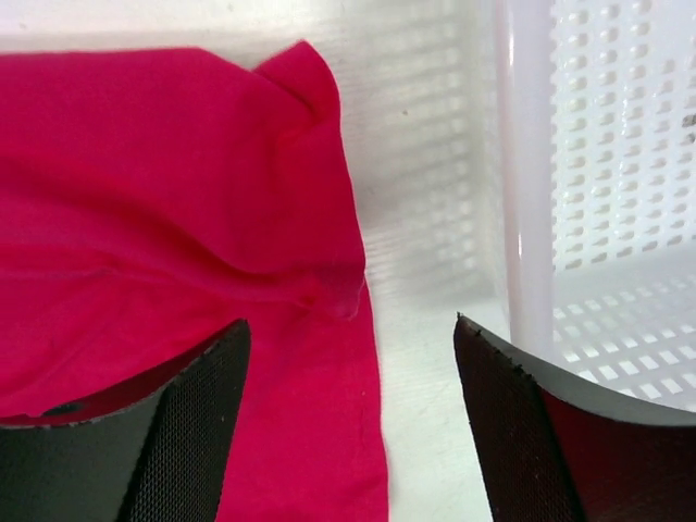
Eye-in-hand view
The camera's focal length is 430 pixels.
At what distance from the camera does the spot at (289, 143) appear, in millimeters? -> about 178 mm
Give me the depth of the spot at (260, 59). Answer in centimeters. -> about 18.6 cm
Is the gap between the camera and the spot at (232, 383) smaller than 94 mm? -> no
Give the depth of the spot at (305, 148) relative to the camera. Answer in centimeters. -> about 17.8 cm
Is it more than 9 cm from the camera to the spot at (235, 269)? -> yes
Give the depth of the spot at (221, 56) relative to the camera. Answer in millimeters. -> about 183 mm
